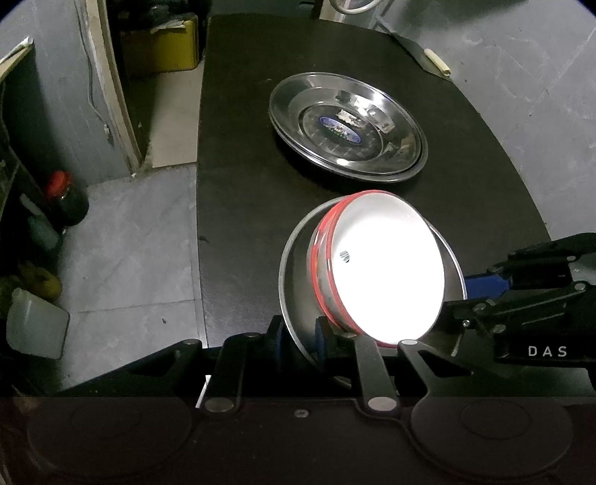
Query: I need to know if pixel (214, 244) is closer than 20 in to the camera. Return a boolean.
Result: True
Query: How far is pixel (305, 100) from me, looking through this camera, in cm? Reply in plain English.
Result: Seen from the camera, pixel (305, 100) lies at a depth of 26.6 cm.
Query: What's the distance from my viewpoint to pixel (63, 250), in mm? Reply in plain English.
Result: Measured from the camera, pixel (63, 250) is 845 mm away.
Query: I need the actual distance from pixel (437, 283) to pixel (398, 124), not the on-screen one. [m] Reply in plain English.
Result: The actual distance between pixel (437, 283) and pixel (398, 124) is close to 0.205 m.
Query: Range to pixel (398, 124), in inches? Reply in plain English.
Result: Looking through the camera, pixel (398, 124) is about 10.8 in away.
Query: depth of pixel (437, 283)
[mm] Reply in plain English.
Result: Seen from the camera, pixel (437, 283) lies at a depth of 154 mm.
